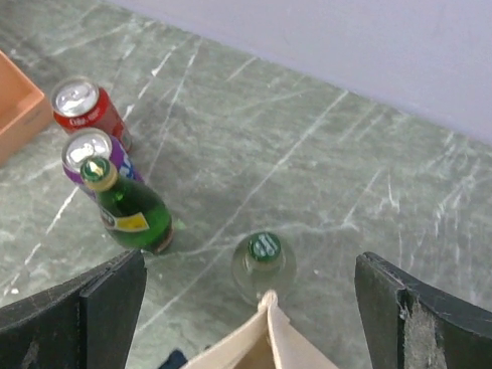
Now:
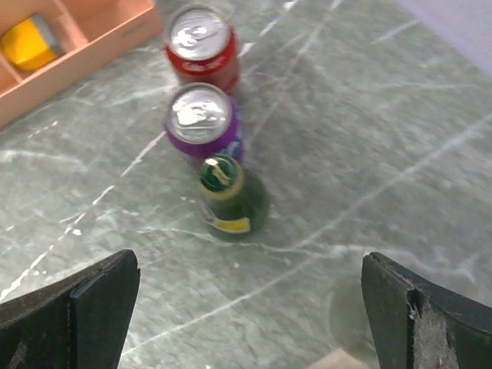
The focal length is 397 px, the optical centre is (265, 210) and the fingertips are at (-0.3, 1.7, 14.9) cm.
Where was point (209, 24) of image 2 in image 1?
[83, 88]
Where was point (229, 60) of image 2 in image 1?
[106, 110]
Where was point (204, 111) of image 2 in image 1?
[90, 147]
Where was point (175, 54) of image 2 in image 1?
[61, 116]
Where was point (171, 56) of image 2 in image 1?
[59, 119]
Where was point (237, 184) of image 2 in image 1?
[112, 175]
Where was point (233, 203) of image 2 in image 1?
[119, 197]
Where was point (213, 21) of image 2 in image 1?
[85, 85]
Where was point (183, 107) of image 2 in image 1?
[74, 149]
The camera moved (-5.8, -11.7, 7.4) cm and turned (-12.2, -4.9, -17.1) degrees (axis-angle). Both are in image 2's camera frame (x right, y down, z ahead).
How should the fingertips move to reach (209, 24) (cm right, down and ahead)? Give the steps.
Match in image 1: (83, 88)
Lens distortion: small
Without the rotation = (83, 88) rotated by (12.2, 4.9, 17.1) degrees = (165, -55)
Disparity in y = -55 - 24 = -79 px
Pixels from centre = -55 - 210 = -265 px
Depth = (focal length * move down - pixels from centre * move ahead) / disparity = (397 * (-11.7) - (-265) * 7.4) / (-79) = (-4644.9 - (-1961)) / (-79) = -2683.9 / (-79) = 34.0 cm
Right of the camera = (x - centre x) * depth / focal length = (209 - 265) * 34.0 / 397 = -4.8 cm
Down from the camera = (y - centre y) * depth / focal length = (24 - 210) * 34.0 / 397 = -15.9 cm
Offset = (right, down, depth) - fingertips = (-4.8, -15.9, 34.0) - (-0.3, 1.7, 14.9) = (-4.5, -17.6, 19.1) cm
Between the fingers? no
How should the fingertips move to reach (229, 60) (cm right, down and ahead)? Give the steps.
Match in image 1: (106, 110)
Lens distortion: small
Without the rotation = (106, 110) rotated by (12.2, 4.9, 17.1) degrees = (182, -23)
Disparity in y = -23 - 60 = -83 px
Pixels from centre = -23 - 210 = -233 px
Depth = (focal length * move down - pixels from centre * move ahead) / disparity = (397 * (-11.7) - (-233) * 7.4) / (-83) = (-4644.9 - (-1724.2)) / (-83) = -2920.7 / (-83) = 35.2 cm
Right of the camera = (x - centre x) * depth / focal length = (229 - 265) * 35.2 / 397 = -3.2 cm
Down from the camera = (y - centre y) * depth / focal length = (60 - 210) * 35.2 / 397 = -13.3 cm
Offset = (right, down, depth) - fingertips = (-3.2, -13.3, 35.2) - (-0.3, 1.7, 14.9) = (-2.9, -15.0, 20.3) cm
Between the fingers? no
